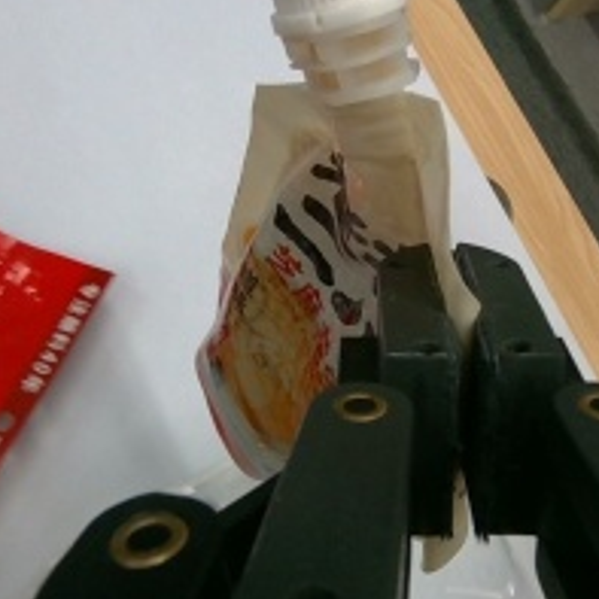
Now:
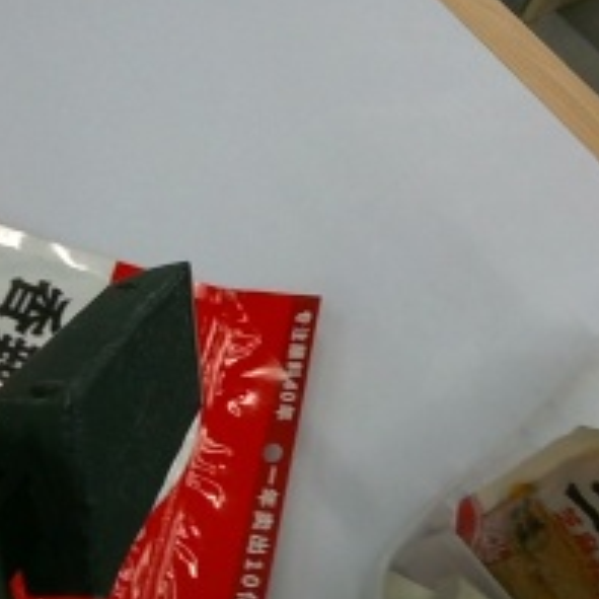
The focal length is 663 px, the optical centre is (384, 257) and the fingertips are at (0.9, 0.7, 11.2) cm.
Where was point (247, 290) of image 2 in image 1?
[42, 248]
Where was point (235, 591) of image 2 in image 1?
out of view
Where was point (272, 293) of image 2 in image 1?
[66, 257]
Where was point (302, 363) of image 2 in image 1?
[70, 337]
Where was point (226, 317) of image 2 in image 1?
[7, 270]
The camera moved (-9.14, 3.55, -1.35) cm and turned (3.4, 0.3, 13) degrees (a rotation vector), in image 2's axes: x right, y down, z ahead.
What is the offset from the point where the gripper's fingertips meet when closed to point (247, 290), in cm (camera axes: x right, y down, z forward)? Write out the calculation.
Same point in image 1: (42, 248)
Lens distortion: small
Corrected for the turn = (42, 248) rotated by (-3.4, -0.3, -13) degrees = (47, 365)
Disparity in x = 47 - 247 = -200 px
Pixels from centre = 47 - 384 = -337 px
Depth = (focal length * move right - pixels from centre * move ahead) / disparity = (663 * (-9.14) - (-337) * (-1.35)) / (-200) = (-6059.82 - 454.95) / (-200) = -6514.77 / (-200) = 32.6 cm
Right of the camera = (x - centre x) * depth / focal length = (247 - 384) * 32.6 / 663 = -6.7 cm
Down from the camera = (y - centre y) * depth / focal length = (290 - 257) * 32.6 / 663 = 1.6 cm
From the fingertips = (right, down, depth) - fingertips = (-6.7, 1.6, 32.6) - (0.9, 0.7, 11.2) = (-7.6, 0.9, 21.4) cm
Would closing now pinch that exact spot? no
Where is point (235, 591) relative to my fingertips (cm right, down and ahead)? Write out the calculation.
Same point in image 1: out of view, so can't triangulate
Depth: about 24.6 cm
Right of the camera = (x - centre x) * depth / focal length = (235 - 384) * 24.6 / 663 = -5.5 cm
Down from the camera = (y - centre y) * depth / focal length = (591 - 257) * 24.6 / 663 = 12.4 cm
From the fingertips = (right, down, depth) - fingertips = (-5.5, 12.4, 24.6) - (0.9, 0.7, 11.2) = (-6.4, 11.7, 13.4) cm
Would closing now pinch that exact spot? no
